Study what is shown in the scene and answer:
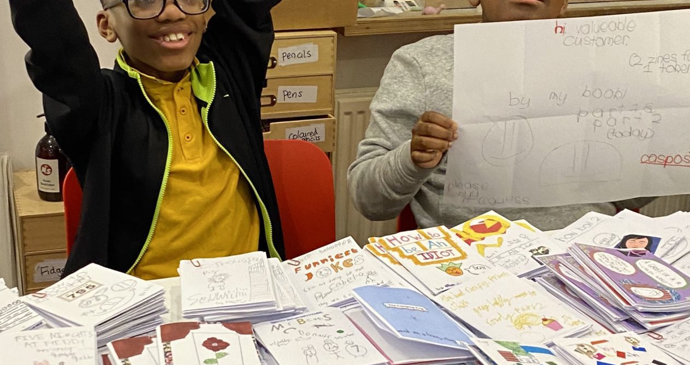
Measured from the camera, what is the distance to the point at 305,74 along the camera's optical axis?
2.63m

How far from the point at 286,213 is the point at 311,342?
70 centimetres

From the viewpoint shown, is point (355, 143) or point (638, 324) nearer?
point (638, 324)

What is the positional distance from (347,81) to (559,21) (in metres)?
1.48

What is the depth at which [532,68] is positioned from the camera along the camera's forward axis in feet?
5.43

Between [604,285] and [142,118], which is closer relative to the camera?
[604,285]

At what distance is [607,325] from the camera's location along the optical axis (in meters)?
1.28

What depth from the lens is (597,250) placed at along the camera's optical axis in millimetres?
1420

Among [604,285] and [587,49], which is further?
[587,49]

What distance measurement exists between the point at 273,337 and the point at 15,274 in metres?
1.72

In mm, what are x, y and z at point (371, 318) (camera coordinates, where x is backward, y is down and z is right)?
(-1193, 195, 38)

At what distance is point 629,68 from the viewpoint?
5.59ft

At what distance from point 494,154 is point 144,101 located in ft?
2.33

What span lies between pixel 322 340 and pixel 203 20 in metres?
0.78

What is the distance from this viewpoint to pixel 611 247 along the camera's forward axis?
4.91 ft

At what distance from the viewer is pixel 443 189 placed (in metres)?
1.83

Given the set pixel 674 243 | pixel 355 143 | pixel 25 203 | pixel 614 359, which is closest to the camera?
pixel 614 359

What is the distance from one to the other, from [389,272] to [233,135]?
511 mm

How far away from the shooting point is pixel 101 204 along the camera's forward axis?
60.8 inches

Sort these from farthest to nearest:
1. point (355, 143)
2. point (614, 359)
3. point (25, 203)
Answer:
point (355, 143) → point (25, 203) → point (614, 359)

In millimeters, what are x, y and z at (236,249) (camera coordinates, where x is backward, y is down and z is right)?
(-1727, 141, -228)

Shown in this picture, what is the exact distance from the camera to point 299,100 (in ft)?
8.70

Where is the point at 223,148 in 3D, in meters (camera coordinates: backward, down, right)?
(-1.68, -0.07, -0.25)
